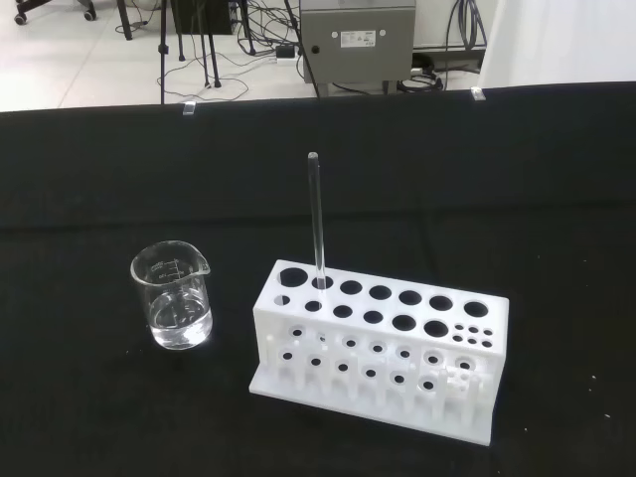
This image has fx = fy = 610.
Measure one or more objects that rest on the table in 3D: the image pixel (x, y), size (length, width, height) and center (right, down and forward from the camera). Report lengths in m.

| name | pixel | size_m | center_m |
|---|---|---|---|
| white test tube rack | [426, 358] | [0.224, 0.099, 0.091] | [0.055, 0.103, 0.578] |
| glass beaker | [169, 276] | [0.072, 0.069, 0.098] | [-0.148, 0.059, 0.632] |

